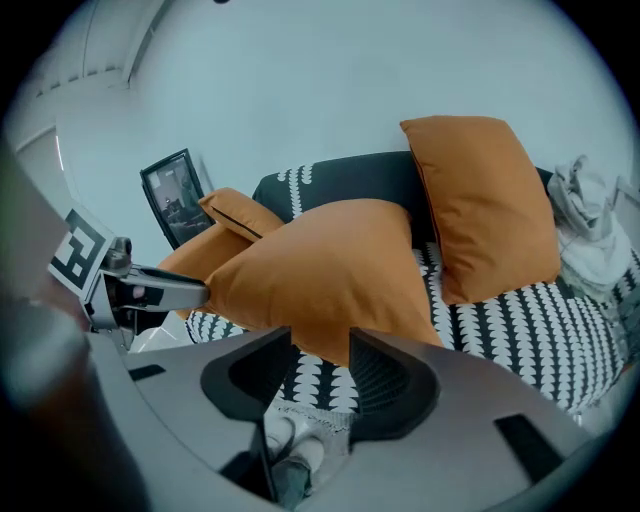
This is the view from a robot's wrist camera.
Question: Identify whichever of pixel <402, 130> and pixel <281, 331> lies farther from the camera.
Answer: pixel <402, 130>

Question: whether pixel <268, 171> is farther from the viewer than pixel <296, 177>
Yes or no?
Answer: Yes

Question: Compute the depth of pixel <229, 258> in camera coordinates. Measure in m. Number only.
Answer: 0.575

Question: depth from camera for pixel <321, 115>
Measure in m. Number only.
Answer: 0.467

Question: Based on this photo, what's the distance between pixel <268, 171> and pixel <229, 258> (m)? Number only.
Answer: 0.474

